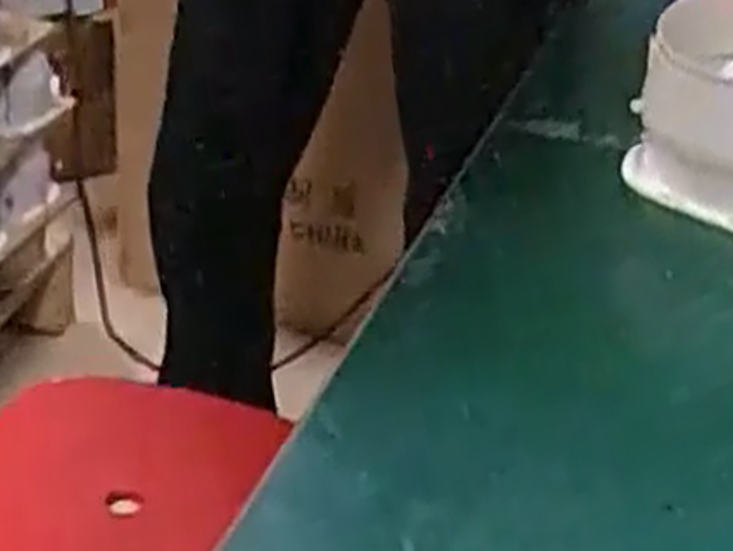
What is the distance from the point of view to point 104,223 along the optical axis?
1905 millimetres

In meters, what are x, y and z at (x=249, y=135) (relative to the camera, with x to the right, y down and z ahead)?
(-0.107, -0.128, 1.242)

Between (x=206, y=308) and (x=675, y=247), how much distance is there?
74.5 cm

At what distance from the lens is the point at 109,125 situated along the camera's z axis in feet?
6.353

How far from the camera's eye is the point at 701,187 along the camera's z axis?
71.3 cm

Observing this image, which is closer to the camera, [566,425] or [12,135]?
[566,425]

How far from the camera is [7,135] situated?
165.9 cm

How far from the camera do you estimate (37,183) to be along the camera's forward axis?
1733mm

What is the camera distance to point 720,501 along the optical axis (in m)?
0.487

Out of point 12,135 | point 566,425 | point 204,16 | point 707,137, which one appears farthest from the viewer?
point 12,135

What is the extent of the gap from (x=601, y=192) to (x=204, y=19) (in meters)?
0.454

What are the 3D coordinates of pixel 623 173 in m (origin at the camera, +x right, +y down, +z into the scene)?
(0.140, -0.056, 0.732)

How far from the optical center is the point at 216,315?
136.1 cm

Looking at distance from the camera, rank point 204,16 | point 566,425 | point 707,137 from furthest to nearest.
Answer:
point 204,16
point 707,137
point 566,425

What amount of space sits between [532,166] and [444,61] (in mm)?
386

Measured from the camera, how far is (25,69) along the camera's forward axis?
5.338ft

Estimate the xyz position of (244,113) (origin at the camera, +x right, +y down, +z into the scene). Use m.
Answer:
(-0.108, -0.143, 1.199)

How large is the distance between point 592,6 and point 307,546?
751mm

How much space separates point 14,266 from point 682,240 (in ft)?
4.143

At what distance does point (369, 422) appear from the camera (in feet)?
1.642

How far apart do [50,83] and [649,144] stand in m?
1.171
